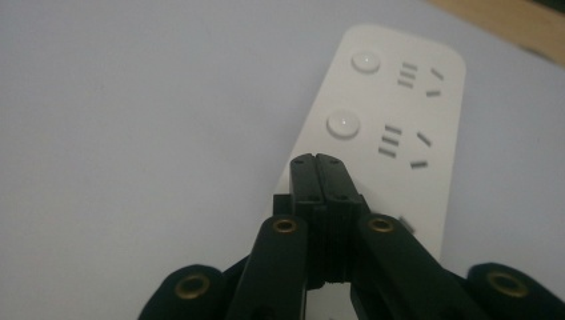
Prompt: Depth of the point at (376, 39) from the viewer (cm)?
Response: 15.6 cm.

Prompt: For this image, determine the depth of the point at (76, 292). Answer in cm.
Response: 12.4 cm.

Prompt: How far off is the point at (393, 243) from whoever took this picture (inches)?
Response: 2.5 in.

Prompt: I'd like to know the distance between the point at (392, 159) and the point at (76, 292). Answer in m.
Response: 0.147 m.

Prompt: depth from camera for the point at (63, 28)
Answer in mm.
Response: 192 mm.

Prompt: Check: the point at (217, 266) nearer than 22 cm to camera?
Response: Yes.

